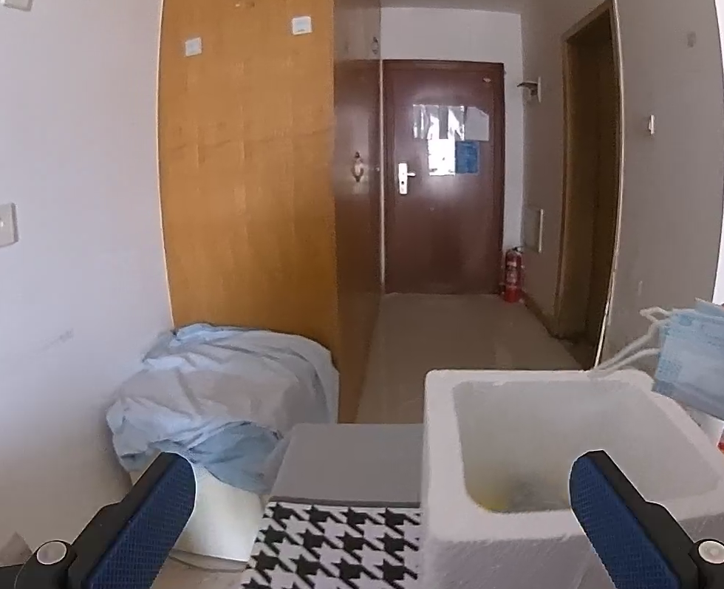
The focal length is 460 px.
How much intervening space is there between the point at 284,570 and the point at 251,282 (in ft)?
3.818

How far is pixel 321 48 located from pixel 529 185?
262.6 centimetres

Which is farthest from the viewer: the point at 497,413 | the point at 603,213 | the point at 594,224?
the point at 594,224

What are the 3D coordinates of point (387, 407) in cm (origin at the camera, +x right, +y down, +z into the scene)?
(11.5, 51.7, 203.9)

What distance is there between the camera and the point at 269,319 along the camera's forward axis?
1.443 meters

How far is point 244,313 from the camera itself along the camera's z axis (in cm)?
144.7

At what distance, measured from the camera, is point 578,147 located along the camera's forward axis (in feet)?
8.043

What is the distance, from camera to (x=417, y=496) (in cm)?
41.3

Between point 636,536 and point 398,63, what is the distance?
392.5cm

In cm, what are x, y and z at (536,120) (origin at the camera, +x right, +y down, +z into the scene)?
(130.8, -133.7, 310.3)

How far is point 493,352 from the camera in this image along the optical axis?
8.667 feet

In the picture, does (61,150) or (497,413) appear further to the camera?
(61,150)

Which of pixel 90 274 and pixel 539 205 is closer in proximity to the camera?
pixel 90 274

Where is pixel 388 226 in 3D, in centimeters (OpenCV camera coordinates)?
(21.8, -57.2, 380.1)

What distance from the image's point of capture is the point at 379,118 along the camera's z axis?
3532 mm

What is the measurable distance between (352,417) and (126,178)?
125.0 cm

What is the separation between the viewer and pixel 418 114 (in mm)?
3547

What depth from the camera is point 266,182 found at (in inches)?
52.27

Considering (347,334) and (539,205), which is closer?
(347,334)

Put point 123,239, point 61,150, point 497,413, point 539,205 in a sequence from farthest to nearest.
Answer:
point 539,205
point 123,239
point 61,150
point 497,413

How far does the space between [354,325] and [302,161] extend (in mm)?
777

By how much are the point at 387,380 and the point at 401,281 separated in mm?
1704

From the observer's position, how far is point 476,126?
11.566ft
